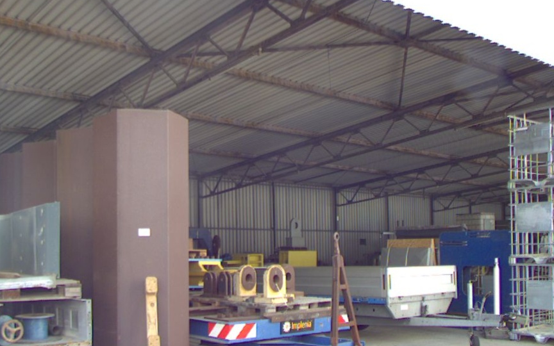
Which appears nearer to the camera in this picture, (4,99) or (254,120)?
(4,99)

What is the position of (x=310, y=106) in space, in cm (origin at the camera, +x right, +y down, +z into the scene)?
(81, -162, 1666)

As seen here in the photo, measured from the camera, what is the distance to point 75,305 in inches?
214

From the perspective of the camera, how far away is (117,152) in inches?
231

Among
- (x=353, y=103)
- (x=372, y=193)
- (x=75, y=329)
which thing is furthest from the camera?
(x=372, y=193)

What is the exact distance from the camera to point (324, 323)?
7.18m

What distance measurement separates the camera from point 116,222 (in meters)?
5.78

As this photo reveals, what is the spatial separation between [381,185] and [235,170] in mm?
8831

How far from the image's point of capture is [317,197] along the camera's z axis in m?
27.5

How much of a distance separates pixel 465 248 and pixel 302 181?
15.3m

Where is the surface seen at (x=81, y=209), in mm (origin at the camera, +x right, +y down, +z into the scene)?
(-2081, 370, 6563)

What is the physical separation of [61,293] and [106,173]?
1.17 m

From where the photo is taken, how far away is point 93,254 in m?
6.15

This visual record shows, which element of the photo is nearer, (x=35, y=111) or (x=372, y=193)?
(x=35, y=111)

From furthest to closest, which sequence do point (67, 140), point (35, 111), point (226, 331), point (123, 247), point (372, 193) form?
point (372, 193) > point (35, 111) > point (67, 140) > point (226, 331) > point (123, 247)

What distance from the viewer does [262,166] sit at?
23326 millimetres

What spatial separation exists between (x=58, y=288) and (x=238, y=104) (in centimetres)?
1052

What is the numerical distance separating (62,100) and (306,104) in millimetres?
6038

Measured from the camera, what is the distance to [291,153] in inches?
860

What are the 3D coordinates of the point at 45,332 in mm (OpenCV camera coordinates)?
(-1993, 1314, 5211)

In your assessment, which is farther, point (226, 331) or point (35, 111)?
point (35, 111)

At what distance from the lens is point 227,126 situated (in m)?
17.6

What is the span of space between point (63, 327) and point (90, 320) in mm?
452
